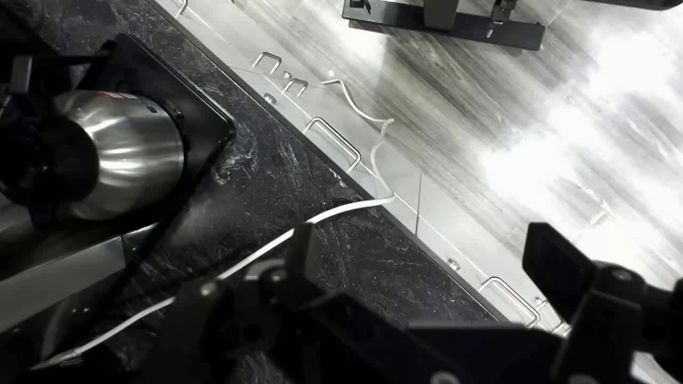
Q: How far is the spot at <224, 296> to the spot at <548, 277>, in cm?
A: 11.2 centimeters
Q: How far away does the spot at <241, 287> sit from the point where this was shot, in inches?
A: 4.7 inches
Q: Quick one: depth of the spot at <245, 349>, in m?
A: 0.115 meters
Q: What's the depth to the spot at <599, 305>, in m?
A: 0.094 meters
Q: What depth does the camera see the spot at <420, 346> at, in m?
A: 0.078 meters
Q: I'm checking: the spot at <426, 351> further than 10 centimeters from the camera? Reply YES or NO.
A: NO
